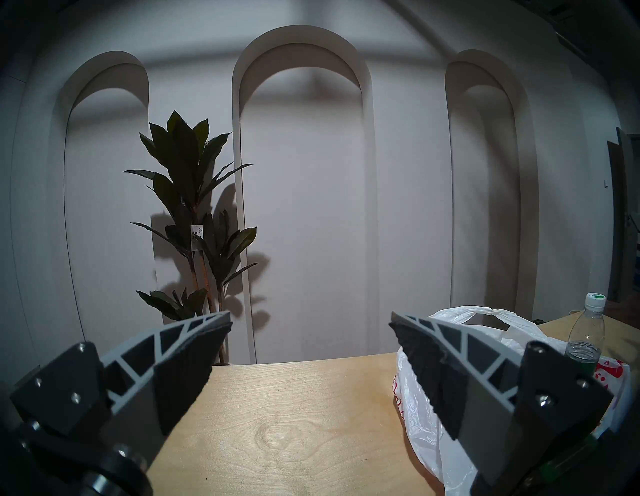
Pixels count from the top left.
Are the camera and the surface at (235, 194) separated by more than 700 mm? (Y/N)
Y
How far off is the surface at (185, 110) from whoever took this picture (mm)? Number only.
1233
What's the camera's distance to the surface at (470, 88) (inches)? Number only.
62.9
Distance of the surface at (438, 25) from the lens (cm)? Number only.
133.0
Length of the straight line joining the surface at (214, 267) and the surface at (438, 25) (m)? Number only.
2.105
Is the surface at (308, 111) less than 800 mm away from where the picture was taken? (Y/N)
N
